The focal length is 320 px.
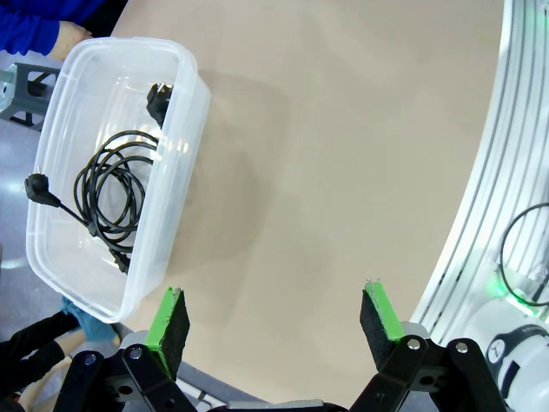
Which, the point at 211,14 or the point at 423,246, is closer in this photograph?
the point at 423,246

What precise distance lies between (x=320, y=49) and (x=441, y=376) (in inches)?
15.37

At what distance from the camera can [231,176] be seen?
40.6 cm

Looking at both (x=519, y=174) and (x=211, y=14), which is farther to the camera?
(x=519, y=174)

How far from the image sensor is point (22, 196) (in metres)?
1.662

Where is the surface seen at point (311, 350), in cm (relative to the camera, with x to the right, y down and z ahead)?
(5.0, 19.4, 39.2)

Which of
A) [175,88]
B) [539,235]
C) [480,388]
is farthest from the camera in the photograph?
[539,235]

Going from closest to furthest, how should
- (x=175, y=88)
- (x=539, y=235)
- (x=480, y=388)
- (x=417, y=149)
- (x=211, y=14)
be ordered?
1. (x=480, y=388)
2. (x=175, y=88)
3. (x=417, y=149)
4. (x=211, y=14)
5. (x=539, y=235)

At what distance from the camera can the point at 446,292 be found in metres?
0.487

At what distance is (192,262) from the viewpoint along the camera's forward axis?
0.422 metres

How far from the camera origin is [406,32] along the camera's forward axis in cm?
35.0

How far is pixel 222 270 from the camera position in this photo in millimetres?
413

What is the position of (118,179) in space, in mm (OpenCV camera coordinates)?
(-221, -38, 409)

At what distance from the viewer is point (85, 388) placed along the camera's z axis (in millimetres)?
70

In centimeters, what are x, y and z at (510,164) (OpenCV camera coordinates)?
(42.4, -7.6, 45.2)

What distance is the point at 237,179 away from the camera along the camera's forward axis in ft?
1.327

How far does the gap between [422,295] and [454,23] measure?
0.373 meters

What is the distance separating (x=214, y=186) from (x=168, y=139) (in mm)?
117

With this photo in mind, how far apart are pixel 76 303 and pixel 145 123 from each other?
10.52 inches

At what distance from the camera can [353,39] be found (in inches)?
14.39

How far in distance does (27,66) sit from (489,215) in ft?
6.667

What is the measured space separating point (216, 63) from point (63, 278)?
369mm

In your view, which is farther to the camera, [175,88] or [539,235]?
[539,235]
